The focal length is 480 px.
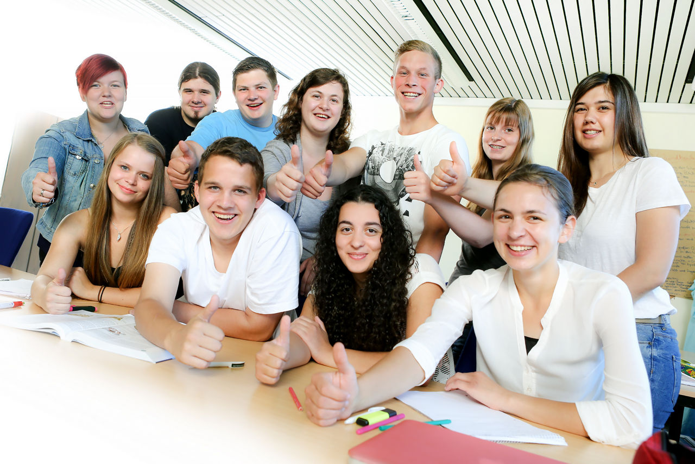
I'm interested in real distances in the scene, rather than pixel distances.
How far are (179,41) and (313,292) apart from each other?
535 cm

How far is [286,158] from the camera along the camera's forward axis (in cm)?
212

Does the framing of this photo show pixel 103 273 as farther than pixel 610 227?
Yes

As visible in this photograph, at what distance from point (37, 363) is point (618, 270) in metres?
1.77

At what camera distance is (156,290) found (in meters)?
1.66

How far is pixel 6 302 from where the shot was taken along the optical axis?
1722mm

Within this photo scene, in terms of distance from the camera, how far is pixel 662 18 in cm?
403

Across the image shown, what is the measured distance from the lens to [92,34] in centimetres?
545

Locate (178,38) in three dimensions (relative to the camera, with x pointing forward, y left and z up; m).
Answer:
(6.00, 2.11, 2.42)

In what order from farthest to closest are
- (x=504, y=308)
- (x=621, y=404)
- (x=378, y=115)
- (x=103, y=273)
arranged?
(x=378, y=115) → (x=103, y=273) → (x=504, y=308) → (x=621, y=404)

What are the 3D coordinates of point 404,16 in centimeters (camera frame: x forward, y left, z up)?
(460, -55, 207)

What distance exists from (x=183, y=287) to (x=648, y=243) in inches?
68.6

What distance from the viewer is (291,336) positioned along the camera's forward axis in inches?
58.2

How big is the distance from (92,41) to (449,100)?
14.7 ft

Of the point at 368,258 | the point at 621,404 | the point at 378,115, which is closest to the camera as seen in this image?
the point at 621,404

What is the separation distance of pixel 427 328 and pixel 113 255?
1.50m

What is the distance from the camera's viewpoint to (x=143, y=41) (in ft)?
18.8

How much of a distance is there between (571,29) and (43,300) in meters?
4.62

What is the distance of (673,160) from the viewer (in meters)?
5.45

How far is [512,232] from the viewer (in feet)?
4.44

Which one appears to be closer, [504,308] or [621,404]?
[621,404]

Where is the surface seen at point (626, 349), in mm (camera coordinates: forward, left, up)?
(1130, -659, -276)

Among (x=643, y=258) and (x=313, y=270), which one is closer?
(x=643, y=258)
